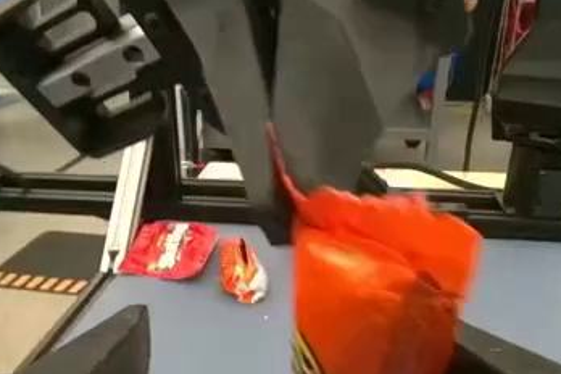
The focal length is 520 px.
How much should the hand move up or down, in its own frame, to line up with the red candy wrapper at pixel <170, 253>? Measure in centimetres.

down 11.5 centimetres

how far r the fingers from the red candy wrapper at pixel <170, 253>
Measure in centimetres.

34.0 centimetres

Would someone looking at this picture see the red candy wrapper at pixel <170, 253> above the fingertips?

yes

